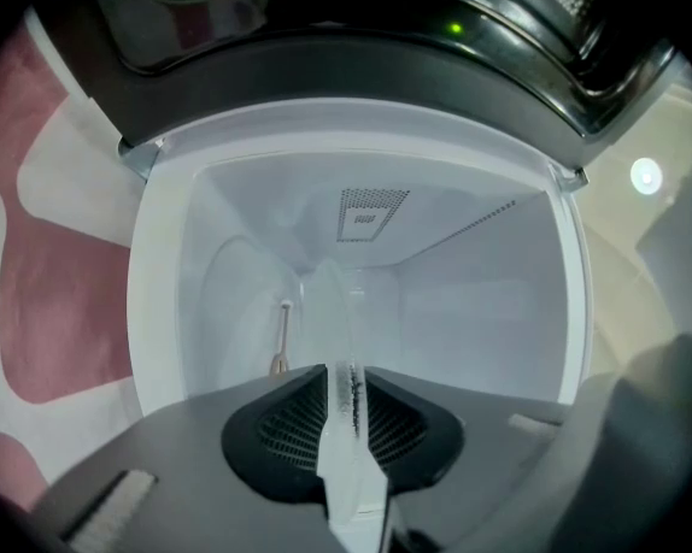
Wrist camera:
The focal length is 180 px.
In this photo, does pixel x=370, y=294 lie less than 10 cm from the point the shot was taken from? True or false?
false
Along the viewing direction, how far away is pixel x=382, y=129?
5.7 cm
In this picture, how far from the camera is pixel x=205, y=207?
6.0 cm
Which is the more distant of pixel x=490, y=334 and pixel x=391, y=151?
pixel x=490, y=334
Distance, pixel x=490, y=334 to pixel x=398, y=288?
17.8 cm
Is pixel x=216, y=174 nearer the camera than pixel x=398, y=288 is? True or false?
true
